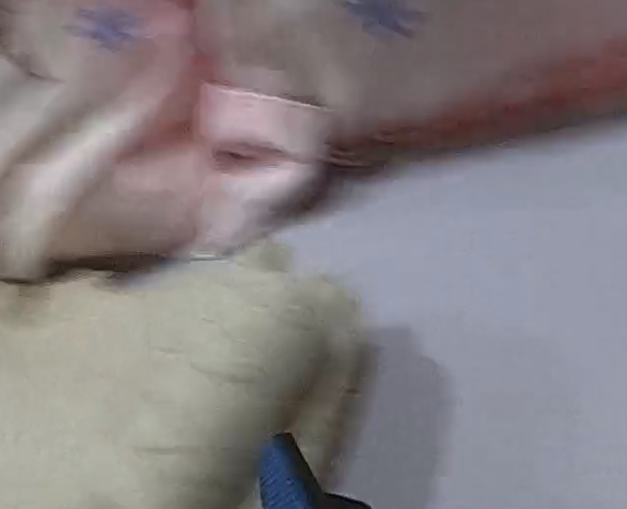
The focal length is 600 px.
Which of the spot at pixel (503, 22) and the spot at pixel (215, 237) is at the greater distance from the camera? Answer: the spot at pixel (215, 237)
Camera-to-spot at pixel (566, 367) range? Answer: about 16cm
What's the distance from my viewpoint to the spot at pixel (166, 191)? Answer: about 24cm
